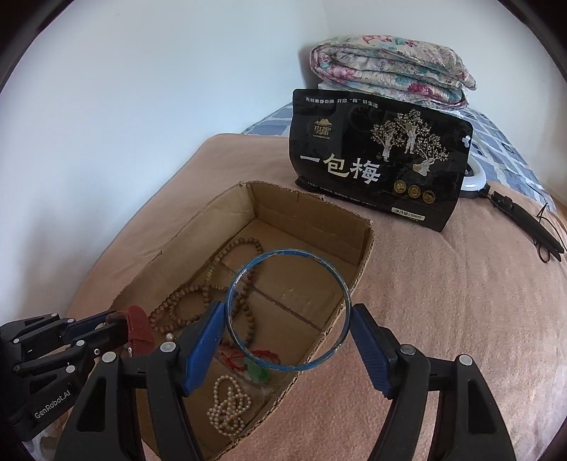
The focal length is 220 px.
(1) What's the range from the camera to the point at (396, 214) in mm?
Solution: 269 millimeters or so.
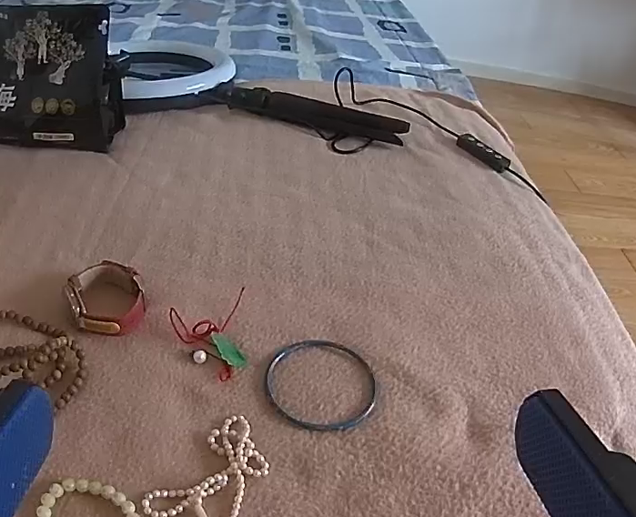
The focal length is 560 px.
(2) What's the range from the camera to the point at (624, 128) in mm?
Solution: 1697 millimeters or so.
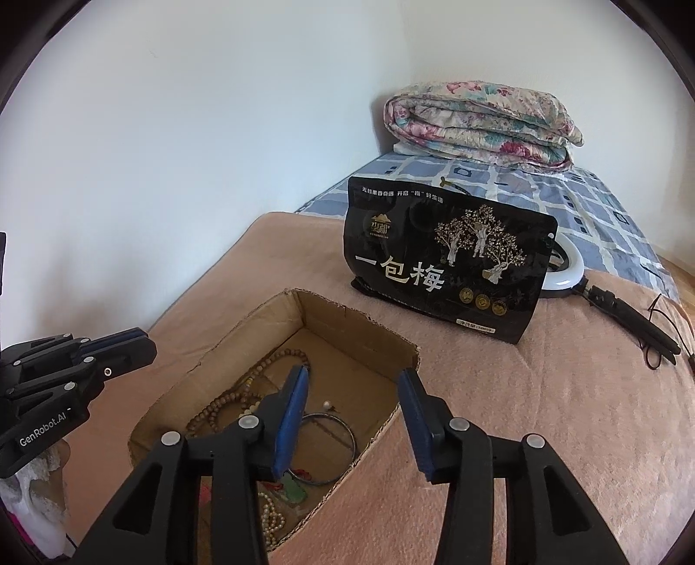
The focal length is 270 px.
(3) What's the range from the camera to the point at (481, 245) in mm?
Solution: 240 millimeters or so.
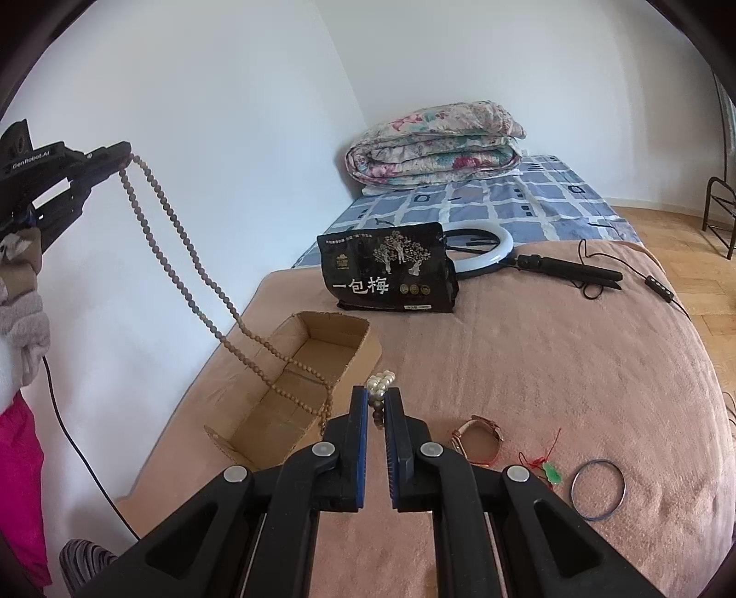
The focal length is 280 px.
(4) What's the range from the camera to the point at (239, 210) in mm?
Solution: 670 millimeters or so.
